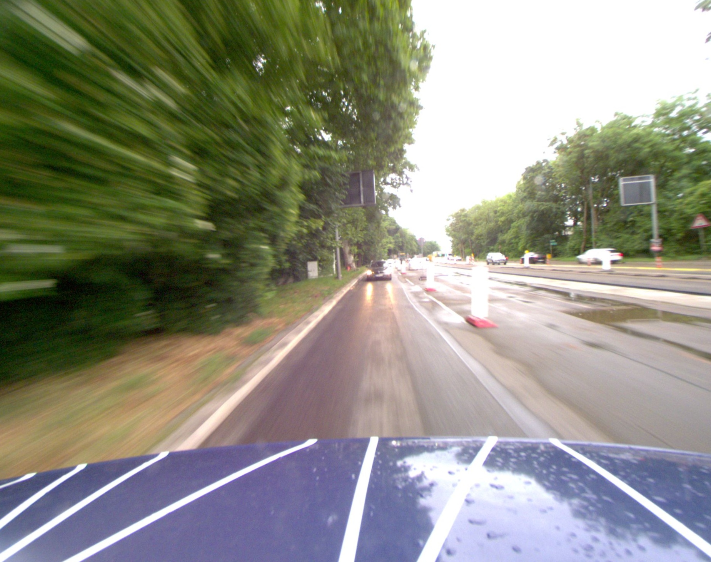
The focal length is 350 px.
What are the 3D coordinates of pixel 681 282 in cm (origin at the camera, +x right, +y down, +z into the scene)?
(1298, 7, 1318)

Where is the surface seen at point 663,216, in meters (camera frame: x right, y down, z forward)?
(28.57, -5.98, 30.45)

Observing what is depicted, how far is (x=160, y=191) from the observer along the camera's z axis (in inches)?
140

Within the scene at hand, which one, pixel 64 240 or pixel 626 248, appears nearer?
pixel 64 240

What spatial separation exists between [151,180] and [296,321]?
5.89m

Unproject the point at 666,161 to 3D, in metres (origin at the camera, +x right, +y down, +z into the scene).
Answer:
(35.18, -13.49, 36.83)

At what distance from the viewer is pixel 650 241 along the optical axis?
30.6 metres

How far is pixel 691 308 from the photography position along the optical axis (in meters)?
8.68

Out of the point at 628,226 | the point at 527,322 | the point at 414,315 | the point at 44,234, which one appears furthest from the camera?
the point at 628,226

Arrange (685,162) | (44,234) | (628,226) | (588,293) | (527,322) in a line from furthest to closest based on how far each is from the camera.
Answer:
(628,226) → (685,162) → (588,293) → (527,322) → (44,234)

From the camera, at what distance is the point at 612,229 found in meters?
36.5

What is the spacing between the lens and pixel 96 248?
3083 mm

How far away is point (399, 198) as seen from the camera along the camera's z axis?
188 feet

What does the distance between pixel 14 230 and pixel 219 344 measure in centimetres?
460

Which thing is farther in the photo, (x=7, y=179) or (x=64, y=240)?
(x=64, y=240)

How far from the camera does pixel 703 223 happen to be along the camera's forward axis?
24446 millimetres

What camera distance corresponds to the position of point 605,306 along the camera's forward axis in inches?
391

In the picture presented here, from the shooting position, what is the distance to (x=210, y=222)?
6530 millimetres

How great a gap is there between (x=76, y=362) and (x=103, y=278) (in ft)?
9.72

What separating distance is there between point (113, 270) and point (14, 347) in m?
2.61

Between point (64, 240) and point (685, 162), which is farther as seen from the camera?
point (685, 162)

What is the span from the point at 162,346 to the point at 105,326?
1.80 meters

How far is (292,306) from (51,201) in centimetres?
910
